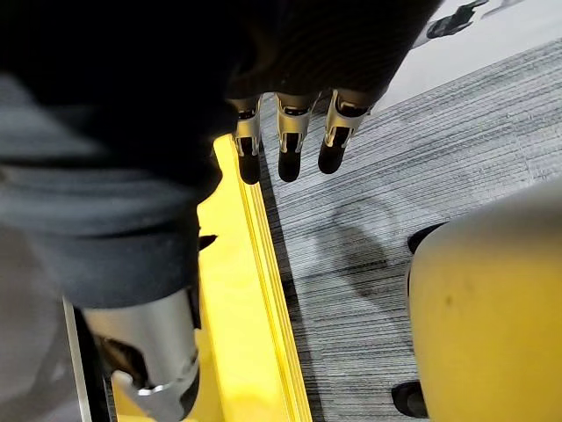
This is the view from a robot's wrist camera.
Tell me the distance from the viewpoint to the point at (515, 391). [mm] 85mm
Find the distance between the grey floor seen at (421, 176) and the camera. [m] 0.506m
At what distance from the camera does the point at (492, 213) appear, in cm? 11.8cm
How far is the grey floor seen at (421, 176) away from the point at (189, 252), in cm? 54.3cm
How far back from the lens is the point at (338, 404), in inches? 23.5in
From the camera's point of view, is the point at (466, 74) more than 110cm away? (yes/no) No
